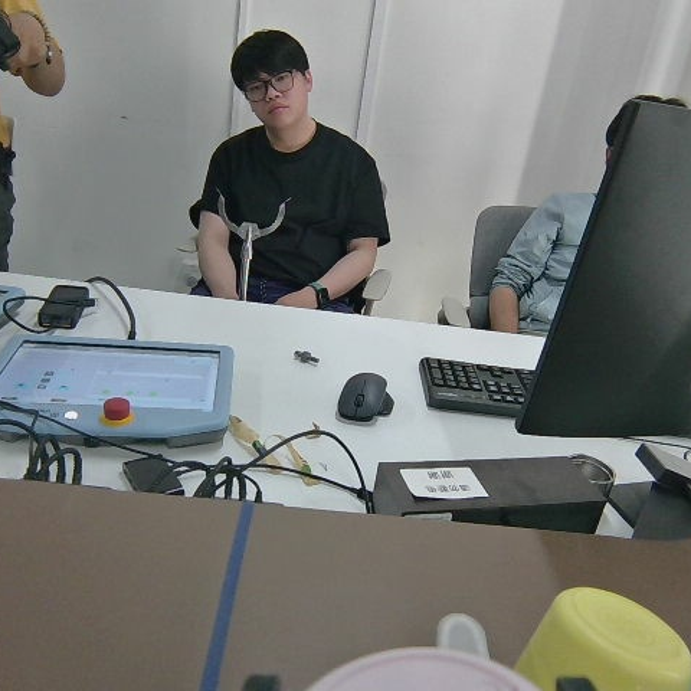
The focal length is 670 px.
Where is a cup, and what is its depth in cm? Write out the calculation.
Location: (593, 634)
Opposite edges: (530, 639), (681, 639)
Apparent size = 681 - 530 = 151 px
Actual size ~ 6.0 cm
Distance = focal length * actual size / apparent size = 670 * 6.0 / 151 = 26.6 cm
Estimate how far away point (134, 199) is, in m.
2.347
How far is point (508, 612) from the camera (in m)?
0.482
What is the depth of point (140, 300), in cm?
114.1
